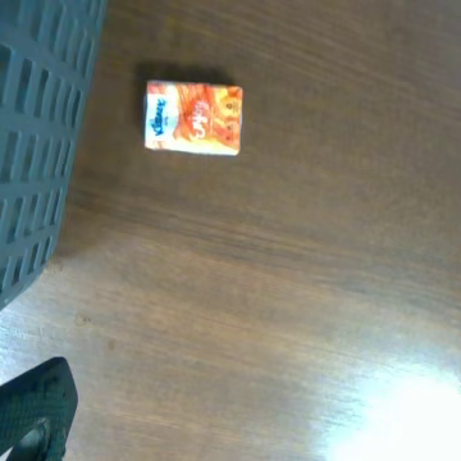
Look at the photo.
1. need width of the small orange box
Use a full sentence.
For the small orange box, the width is 5.3 centimeters.
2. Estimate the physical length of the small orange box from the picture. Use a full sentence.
End to end, the small orange box spans about 7.5 centimeters.
